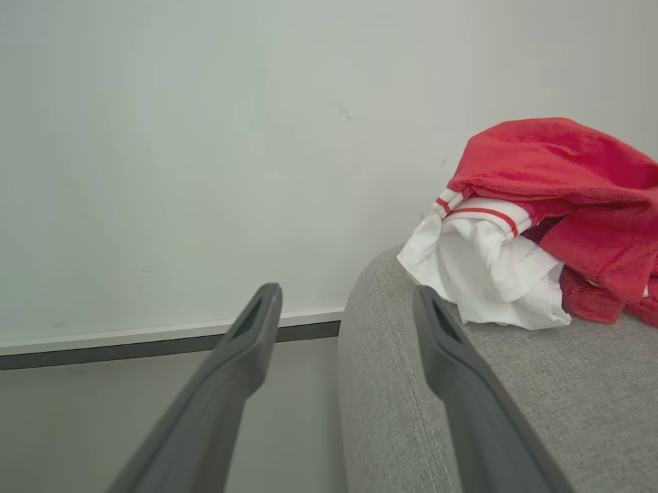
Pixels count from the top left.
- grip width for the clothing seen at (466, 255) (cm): 6.2
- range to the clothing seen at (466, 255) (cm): 21.6
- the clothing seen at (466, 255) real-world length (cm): 10.5
